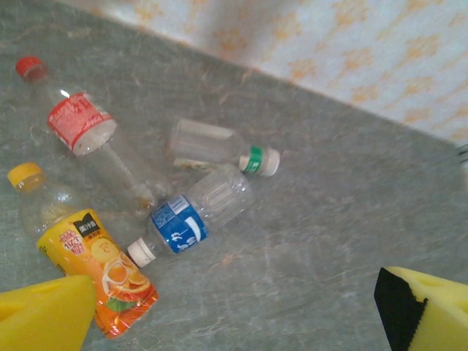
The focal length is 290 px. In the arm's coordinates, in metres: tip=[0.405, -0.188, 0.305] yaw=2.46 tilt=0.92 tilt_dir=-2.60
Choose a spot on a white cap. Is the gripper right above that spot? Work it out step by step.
White cap: at (140, 252)
Spot straight below the gripper: (143, 291)
Gap right in the picture ≈ -0.003 m
Gap up in the picture ≈ 0.042 m
Picture right, in the arm's axes = (cos(yaw), sin(yaw)) = (cos(2.46), sin(2.46)) = (-0.777, 0.630)
Picture up, in the arm's axes = (-sin(yaw), cos(yaw)) = (-0.630, -0.777)
Move = gap right * picture right + gap up * picture up = -0.003 * (-0.777, 0.630) + 0.042 * (-0.630, -0.777) = (-0.024, -0.035) m
New position = tip + move = (0.405, -0.188) + (-0.024, -0.035) = (0.381, -0.223) m
Distance to move = sqrt((-0.024)^2 + (-0.035)^2) = 0.042 m
Lined up (within 0.02 m)? 0.042 >= 0.02, so no
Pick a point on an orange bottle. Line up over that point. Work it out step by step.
Orange bottle: at (69, 232)
Spot straight below the gripper: (143, 291)
Gap right in the picture ≈ -0.077 m
Gap up in the picture ≈ 0.055 m
Picture right, in the arm's axes = (cos(yaw), sin(yaw)) = (cos(2.46), sin(2.46)) = (-0.777, 0.630)
Picture up, in the arm's axes = (-sin(yaw), cos(yaw)) = (-0.630, -0.777)
Move = gap right * picture right + gap up * picture up = -0.077 * (-0.777, 0.630) + 0.055 * (-0.630, -0.777) = (0.025, -0.091) m
New position = tip + move = (0.405, -0.188) + (0.025, -0.091) = (0.430, -0.279) m
Distance to move = sqrt(0.025^2 + (-0.091)^2) = 0.094 m
Lined up already (within 0.02 m)? 0.094 >= 0.02, so no
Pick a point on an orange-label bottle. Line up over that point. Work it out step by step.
Orange-label bottle: at (77, 244)
Spot straight below the gripper: (143, 291)
Gap right in the picture ≈ -0.067 m
Gap up in the picture ≈ 0.043 m
Picture right, in the arm's axes = (cos(yaw), sin(yaw)) = (cos(2.46), sin(2.46)) = (-0.777, 0.630)
Picture up, in the arm's axes = (-sin(yaw), cos(yaw)) = (-0.630, -0.777)
Move = gap right * picture right + gap up * picture up = -0.067 * (-0.777, 0.630) + 0.043 * (-0.630, -0.777) = (0.025, -0.076) m
New position = tip + move = (0.405, -0.188) + (0.025, -0.076) = (0.430, -0.264) m
Distance to move = sqrt(0.025^2 + (-0.076)^2) = 0.080 m
Lined up already (within 0.02 m)? 0.080 >= 0.02, so no
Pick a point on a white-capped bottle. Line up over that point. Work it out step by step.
White-capped bottle: at (183, 222)
Spot straight below the gripper: (143, 291)
Gap right in the picture ≈ 0.035 m
Gap up in the picture ≈ 0.073 m
Picture right, in the arm's axes = (cos(yaw), sin(yaw)) = (cos(2.46), sin(2.46)) = (-0.777, 0.630)
Picture up, in the arm's axes = (-sin(yaw), cos(yaw)) = (-0.630, -0.777)
Move = gap right * picture right + gap up * picture up = 0.035 * (-0.777, 0.630) + 0.073 * (-0.630, -0.777) = (-0.073, -0.035) m
New position = tip + move = (0.405, -0.188) + (-0.073, -0.035) = (0.332, -0.223) m
Distance to move = sqrt((-0.073)^2 + (-0.035)^2) = 0.081 m
Lined up already (within 0.02 m)? 0.081 >= 0.02, so no
